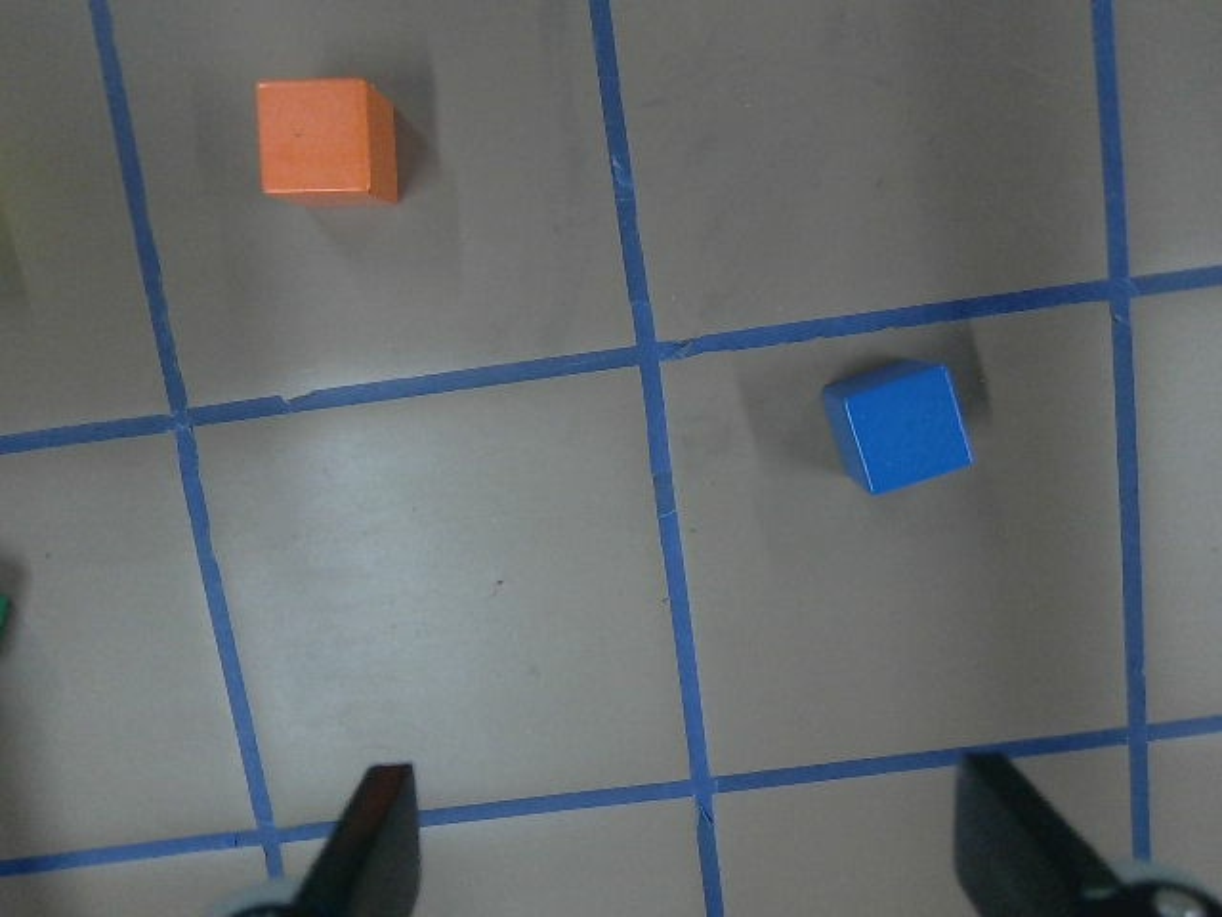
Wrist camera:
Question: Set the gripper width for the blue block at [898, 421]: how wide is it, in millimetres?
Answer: My estimate is 56 millimetres.

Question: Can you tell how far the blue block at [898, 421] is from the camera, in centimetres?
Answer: 40.5 centimetres, roughly.

